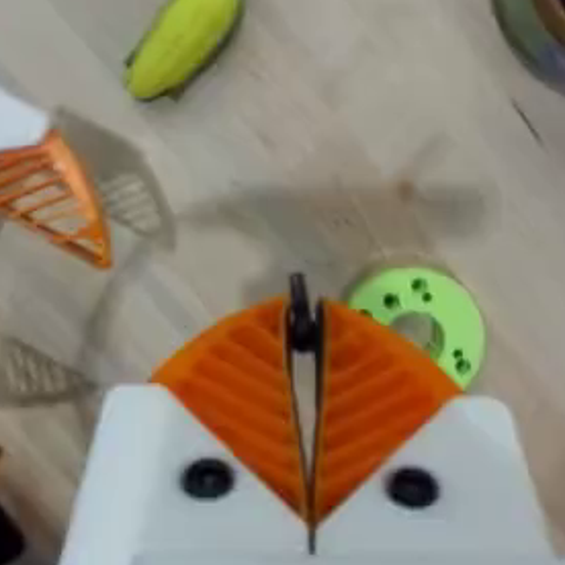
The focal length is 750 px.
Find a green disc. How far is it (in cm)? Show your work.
Position in the image: (422, 318)
Opposite edges: (373, 271), (485, 351)
Size in pixels = √((485 - 373)² + (351 - 271)²) = 138 px
True size ≈ 8.5 cm
Distance from the camera = focal length × true size / size in pixels = 750 × 8.5 / 138 = 46.2 cm
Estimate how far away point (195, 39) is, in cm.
41.7
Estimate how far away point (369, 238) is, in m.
0.467
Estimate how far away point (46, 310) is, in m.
0.460
